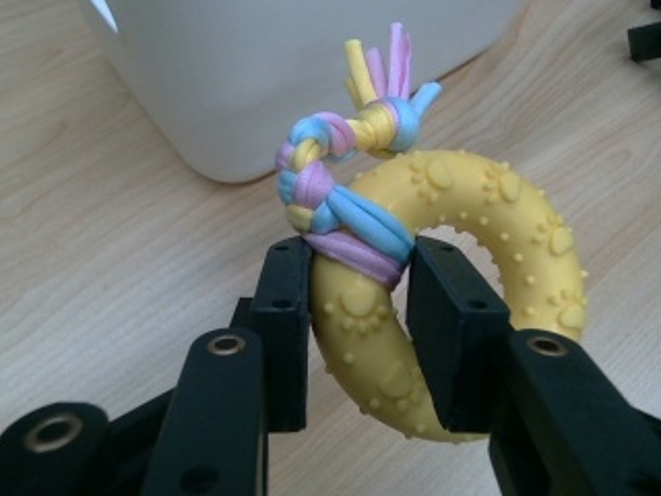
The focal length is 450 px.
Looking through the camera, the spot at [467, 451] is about 211 mm away.
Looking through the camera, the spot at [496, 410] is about 71 mm away.
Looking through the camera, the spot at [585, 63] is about 333 mm away.
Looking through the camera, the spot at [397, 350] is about 86 mm away.
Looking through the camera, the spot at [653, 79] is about 329 mm away.
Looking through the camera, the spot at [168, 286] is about 233 mm away.
